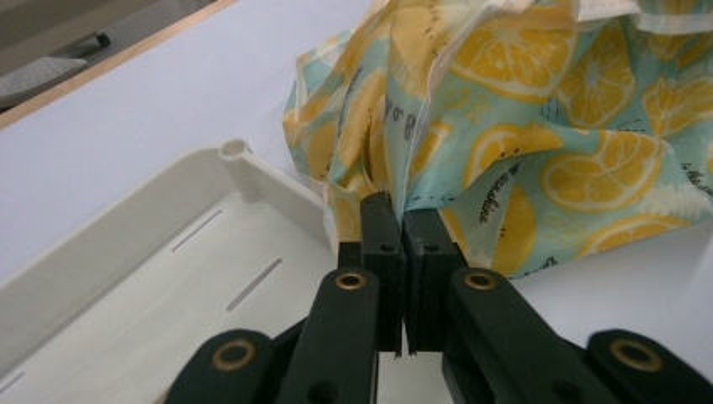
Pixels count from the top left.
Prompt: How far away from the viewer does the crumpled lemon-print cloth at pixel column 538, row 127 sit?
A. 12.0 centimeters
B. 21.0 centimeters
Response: A

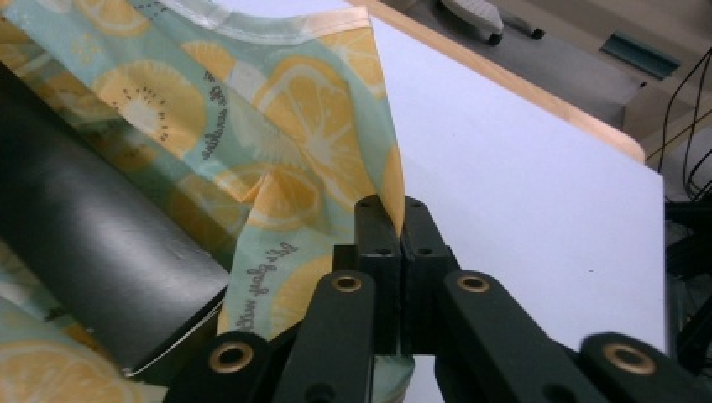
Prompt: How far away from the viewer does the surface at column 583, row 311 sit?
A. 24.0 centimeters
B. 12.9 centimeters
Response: A

